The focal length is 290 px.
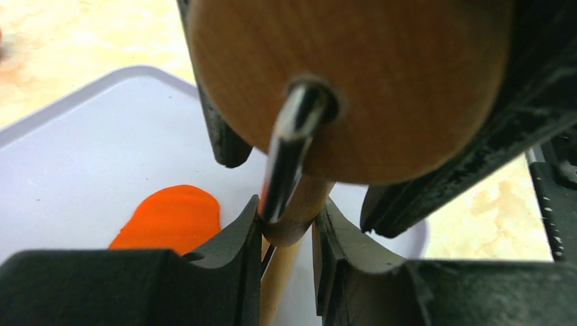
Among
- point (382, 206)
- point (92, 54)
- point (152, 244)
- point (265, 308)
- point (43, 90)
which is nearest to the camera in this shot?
point (382, 206)

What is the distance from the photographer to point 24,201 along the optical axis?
20.0 cm

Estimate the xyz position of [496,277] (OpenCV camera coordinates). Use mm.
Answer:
(23, 13, 33)

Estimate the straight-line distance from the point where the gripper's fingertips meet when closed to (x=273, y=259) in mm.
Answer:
32

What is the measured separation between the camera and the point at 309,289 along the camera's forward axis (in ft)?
0.568

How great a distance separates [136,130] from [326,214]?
19.9 cm

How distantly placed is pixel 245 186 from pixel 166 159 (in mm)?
69

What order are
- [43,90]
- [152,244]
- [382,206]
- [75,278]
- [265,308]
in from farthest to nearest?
[43,90], [152,244], [265,308], [382,206], [75,278]

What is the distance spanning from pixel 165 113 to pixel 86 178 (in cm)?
8.3

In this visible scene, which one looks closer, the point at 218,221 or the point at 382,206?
the point at 382,206

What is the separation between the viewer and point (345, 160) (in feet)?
0.167

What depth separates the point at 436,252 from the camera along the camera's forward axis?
0.640 feet

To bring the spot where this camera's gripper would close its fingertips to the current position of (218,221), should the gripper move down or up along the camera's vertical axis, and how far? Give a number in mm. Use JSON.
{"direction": "down", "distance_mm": 19}

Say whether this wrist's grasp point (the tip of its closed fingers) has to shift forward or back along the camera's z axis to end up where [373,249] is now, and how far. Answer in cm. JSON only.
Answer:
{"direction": "back", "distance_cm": 6.5}

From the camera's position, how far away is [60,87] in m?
0.280

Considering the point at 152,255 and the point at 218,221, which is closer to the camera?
the point at 152,255

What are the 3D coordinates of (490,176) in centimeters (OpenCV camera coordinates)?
(16.2, 1.1, 23.9)

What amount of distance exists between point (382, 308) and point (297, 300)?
0.436ft

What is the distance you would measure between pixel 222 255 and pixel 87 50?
35.6 cm

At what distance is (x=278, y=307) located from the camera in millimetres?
167

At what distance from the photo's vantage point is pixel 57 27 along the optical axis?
34.9cm

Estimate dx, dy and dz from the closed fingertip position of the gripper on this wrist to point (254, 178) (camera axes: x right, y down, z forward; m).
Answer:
(-0.029, -0.008, 0.073)

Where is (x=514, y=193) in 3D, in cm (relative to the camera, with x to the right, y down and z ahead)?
(17.4, 2.4, 23.0)

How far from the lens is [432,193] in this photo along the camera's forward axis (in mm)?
50

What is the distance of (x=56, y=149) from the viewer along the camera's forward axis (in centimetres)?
22.9

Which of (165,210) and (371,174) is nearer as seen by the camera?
(371,174)

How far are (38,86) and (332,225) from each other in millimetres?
326
